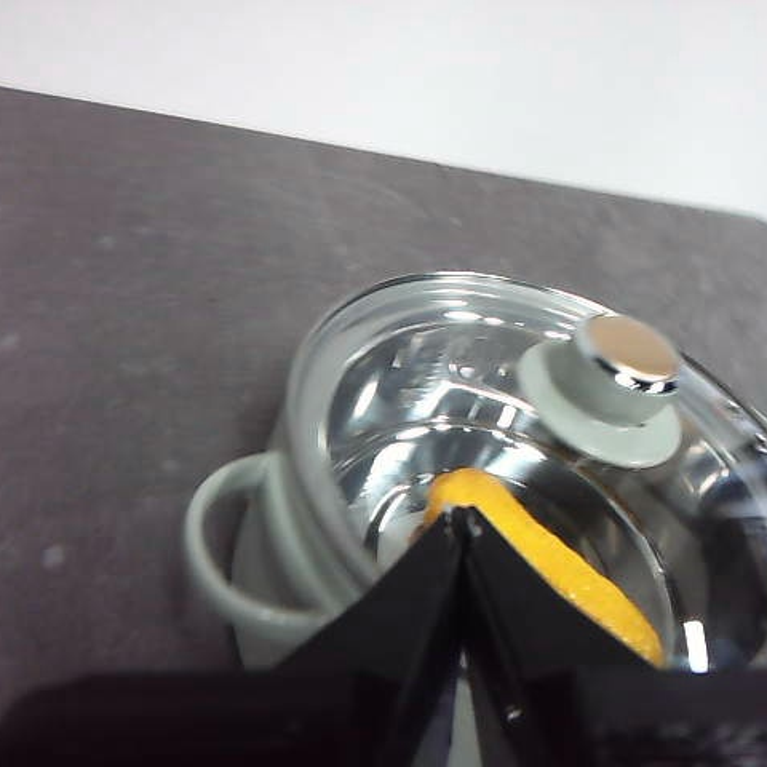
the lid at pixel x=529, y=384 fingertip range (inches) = 6.1
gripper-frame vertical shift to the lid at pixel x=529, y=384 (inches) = down 1.1
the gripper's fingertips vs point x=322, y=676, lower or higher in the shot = higher
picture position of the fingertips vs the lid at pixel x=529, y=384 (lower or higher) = lower
